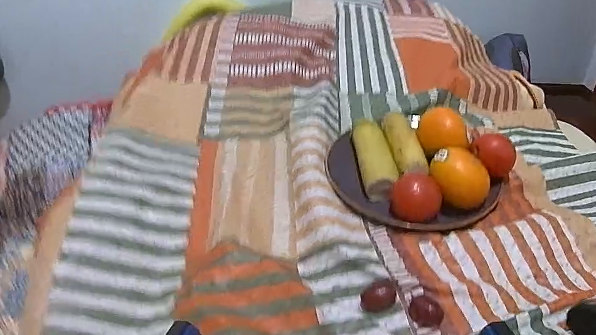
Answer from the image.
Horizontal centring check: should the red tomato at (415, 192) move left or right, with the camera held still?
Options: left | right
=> left
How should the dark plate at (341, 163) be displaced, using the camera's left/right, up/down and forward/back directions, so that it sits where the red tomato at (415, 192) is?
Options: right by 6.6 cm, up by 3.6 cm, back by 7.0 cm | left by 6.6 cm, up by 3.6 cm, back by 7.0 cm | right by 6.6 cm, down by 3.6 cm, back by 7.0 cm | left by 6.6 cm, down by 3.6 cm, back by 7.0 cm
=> right by 6.6 cm, down by 3.6 cm, back by 7.0 cm
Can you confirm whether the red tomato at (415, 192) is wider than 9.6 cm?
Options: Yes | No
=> No
